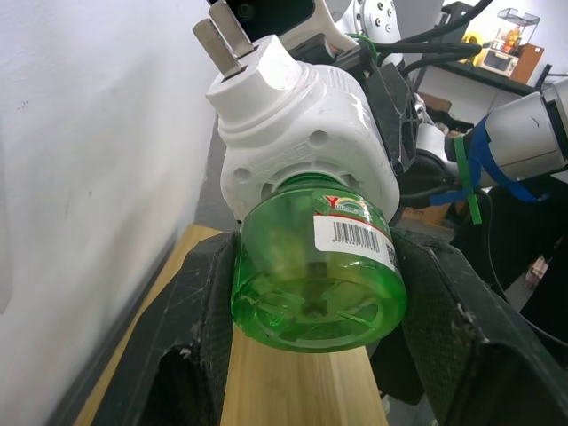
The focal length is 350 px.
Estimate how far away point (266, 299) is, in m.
0.078
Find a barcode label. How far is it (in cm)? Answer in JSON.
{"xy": [338, 234], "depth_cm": 7.5}
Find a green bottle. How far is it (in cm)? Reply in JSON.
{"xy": [318, 287], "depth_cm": 7.4}
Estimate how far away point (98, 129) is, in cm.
31.4
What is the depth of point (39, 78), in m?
0.226
